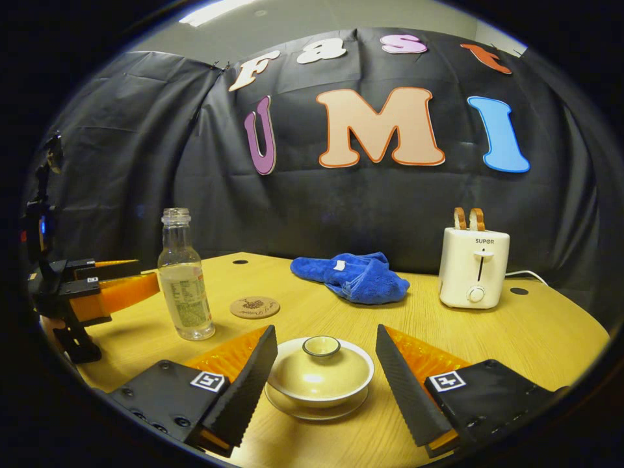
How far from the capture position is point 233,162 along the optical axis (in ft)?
2.723

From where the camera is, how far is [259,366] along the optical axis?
9.6 centimetres

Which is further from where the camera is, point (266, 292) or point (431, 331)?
point (266, 292)

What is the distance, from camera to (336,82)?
23.30 inches

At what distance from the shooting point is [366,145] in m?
0.589

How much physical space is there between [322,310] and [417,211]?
42.2cm

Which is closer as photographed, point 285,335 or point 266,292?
point 285,335

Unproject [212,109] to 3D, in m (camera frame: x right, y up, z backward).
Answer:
(-0.554, 0.758, -0.846)

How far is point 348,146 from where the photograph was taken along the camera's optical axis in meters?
0.617

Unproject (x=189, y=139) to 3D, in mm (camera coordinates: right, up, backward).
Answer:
(-728, 623, -951)

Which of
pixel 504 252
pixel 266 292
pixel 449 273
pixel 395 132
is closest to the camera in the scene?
pixel 504 252

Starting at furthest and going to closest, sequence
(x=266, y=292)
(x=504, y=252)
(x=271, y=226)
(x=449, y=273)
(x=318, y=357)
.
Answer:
(x=271, y=226) > (x=266, y=292) > (x=449, y=273) > (x=504, y=252) > (x=318, y=357)

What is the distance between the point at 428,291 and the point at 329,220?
1.323 feet

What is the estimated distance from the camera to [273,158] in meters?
0.735

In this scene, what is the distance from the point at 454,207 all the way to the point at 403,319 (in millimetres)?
407

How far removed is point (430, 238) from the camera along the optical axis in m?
0.553

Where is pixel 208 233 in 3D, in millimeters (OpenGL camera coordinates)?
(-532, 8, -979)

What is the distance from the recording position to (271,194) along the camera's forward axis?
2.548 ft

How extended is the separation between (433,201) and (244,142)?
0.778m

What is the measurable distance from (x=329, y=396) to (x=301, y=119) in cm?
83.3

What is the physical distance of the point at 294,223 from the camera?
761mm

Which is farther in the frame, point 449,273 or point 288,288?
point 288,288

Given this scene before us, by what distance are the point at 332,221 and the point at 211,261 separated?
0.509 meters
